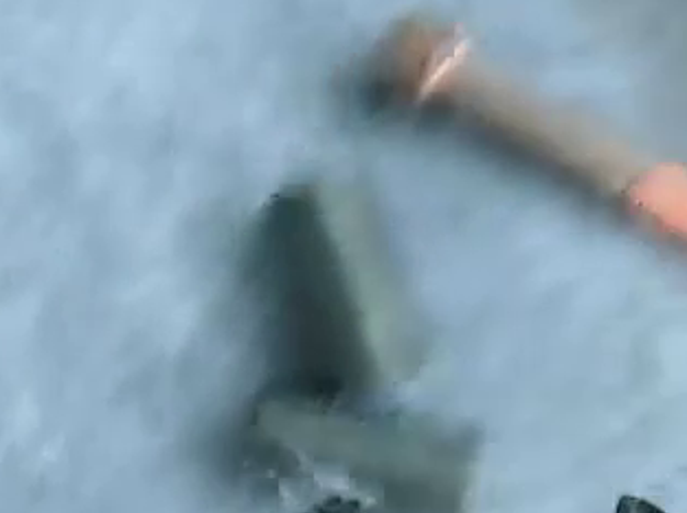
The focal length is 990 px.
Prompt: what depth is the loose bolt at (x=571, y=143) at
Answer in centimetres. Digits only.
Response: 16.8

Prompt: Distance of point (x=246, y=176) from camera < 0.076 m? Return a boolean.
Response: false

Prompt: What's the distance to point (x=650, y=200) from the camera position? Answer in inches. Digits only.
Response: 6.5

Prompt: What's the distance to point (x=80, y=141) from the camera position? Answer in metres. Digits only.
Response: 0.174

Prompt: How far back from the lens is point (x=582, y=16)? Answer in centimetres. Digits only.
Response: 18.1

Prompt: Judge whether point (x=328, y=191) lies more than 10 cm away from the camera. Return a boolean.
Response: true

